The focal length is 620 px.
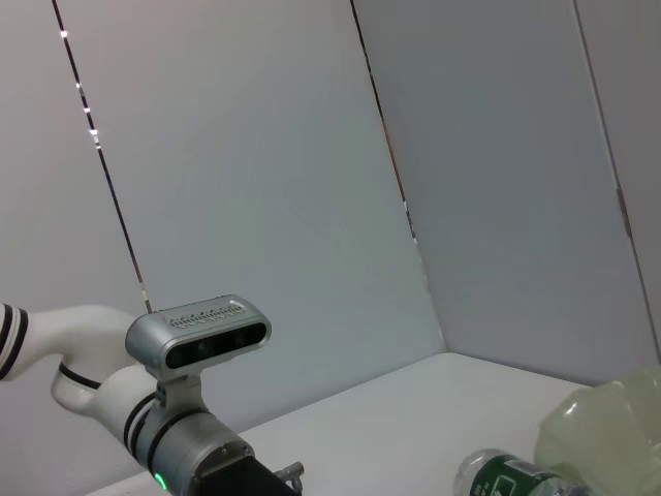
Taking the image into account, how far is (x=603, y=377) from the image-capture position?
0.680 metres

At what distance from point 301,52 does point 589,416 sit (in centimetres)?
64.9

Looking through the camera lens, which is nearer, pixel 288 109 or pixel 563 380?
pixel 563 380

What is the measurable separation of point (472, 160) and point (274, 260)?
314mm

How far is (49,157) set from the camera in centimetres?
81.2

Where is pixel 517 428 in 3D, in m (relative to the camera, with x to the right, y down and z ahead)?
(0.185, 0.183, 0.645)

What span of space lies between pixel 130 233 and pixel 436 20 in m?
0.481

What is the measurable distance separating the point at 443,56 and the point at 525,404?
428mm

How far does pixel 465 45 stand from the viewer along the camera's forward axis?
0.740m

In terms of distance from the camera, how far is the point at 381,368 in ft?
3.132

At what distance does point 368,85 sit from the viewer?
96.4cm

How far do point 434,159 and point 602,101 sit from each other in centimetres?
30.6

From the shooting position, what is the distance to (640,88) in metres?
0.537

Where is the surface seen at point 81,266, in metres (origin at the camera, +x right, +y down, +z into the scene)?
(-0.333, 0.021, 0.819)

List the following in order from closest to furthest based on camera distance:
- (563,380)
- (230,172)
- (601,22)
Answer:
(601,22)
(563,380)
(230,172)

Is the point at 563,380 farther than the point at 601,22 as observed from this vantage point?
Yes

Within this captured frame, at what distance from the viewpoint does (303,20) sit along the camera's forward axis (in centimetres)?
93.3

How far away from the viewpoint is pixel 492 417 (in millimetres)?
686

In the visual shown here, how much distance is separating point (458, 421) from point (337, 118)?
0.479 metres

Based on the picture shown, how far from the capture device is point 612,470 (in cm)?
48.0

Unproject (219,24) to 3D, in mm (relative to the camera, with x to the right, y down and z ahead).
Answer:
(-167, -319, 891)

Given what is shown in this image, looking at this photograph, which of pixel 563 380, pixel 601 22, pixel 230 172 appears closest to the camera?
pixel 601 22
